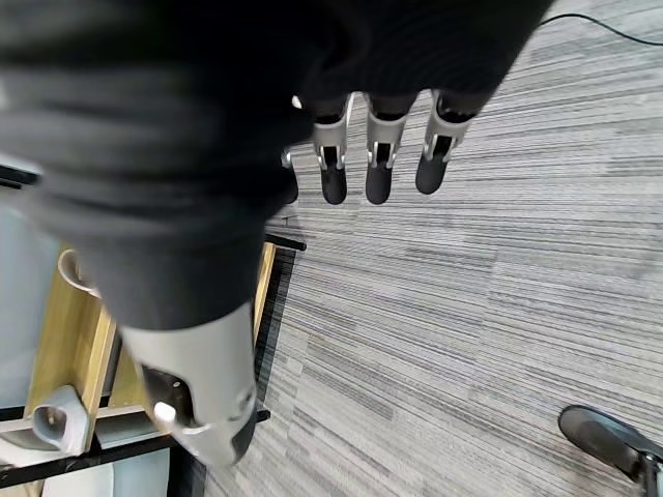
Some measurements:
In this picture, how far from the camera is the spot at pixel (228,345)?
Around 60 millimeters.

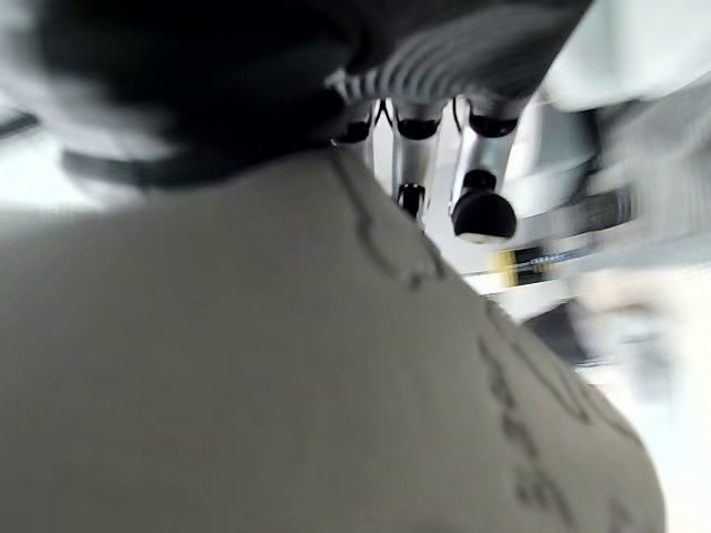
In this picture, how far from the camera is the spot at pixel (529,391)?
Around 68 millimeters.

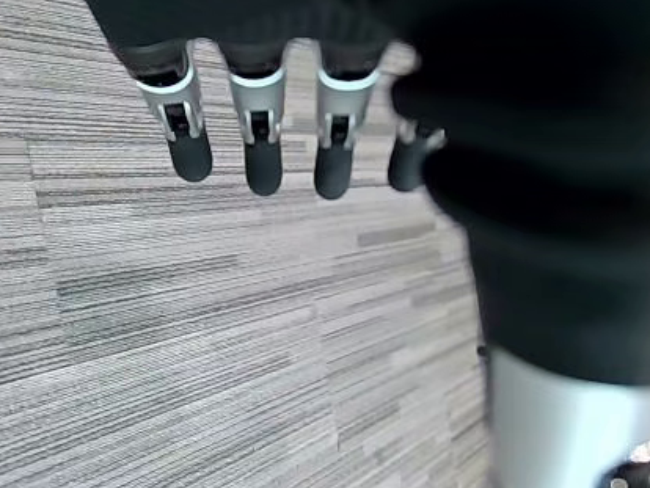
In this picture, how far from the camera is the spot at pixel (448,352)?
Around 1174 millimeters.

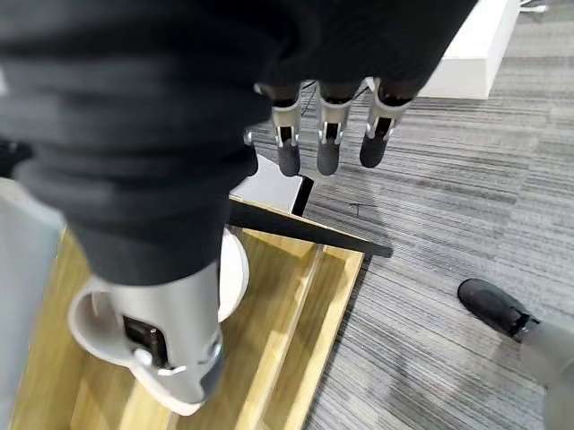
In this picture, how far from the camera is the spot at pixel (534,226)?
Around 510 millimeters.

